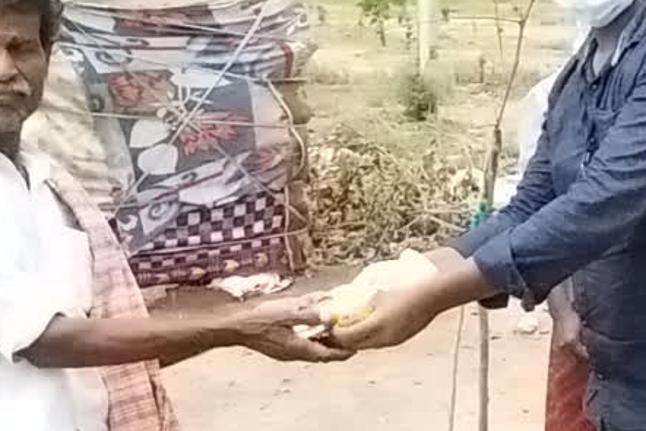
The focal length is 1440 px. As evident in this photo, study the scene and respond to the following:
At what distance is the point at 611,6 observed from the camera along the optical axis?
1.99m

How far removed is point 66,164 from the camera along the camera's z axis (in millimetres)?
6463

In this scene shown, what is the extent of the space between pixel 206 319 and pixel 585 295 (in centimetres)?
56

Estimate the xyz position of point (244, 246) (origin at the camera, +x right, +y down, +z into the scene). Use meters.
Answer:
(-0.37, 0.15, 6.91)

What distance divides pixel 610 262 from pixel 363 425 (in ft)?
10.0

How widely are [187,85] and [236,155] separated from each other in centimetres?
40

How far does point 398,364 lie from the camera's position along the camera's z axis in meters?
5.65

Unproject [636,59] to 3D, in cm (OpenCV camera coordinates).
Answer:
(41, -21, 189)

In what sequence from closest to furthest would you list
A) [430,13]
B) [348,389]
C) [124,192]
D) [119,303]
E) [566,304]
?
[119,303] → [566,304] → [348,389] → [124,192] → [430,13]

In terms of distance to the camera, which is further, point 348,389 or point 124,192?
point 124,192

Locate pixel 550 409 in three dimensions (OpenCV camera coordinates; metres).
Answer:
(0.45, 0.39, 2.87)

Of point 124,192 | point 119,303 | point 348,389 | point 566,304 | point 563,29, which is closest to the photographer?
point 119,303

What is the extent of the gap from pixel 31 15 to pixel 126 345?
1.44 ft

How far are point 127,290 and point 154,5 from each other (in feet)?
16.6

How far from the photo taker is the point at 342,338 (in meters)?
2.10

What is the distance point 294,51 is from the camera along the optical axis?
23.2 feet

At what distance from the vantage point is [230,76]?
6851 millimetres

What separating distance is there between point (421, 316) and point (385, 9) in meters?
13.5

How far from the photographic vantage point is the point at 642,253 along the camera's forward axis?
6.26ft

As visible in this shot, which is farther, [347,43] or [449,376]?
[347,43]

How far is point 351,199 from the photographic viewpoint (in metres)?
7.57

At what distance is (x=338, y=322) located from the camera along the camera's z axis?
2.10 metres

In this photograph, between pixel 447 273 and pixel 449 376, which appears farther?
pixel 449 376
